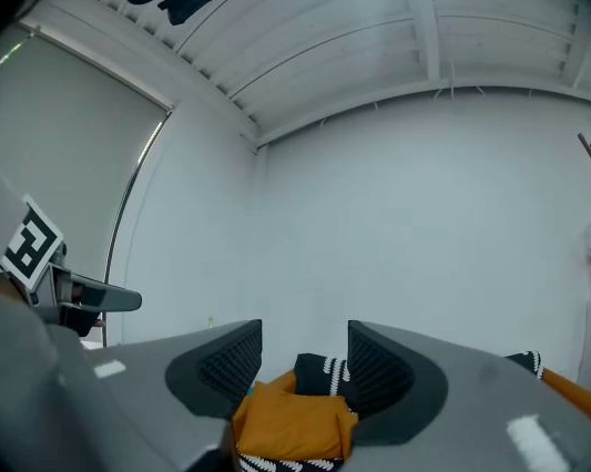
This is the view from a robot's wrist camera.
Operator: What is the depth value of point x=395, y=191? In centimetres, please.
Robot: 101.0 centimeters.
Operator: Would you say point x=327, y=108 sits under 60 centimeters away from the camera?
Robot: No.
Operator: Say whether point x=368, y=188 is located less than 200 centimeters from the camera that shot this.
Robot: Yes.
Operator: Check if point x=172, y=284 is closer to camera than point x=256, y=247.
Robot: Yes.
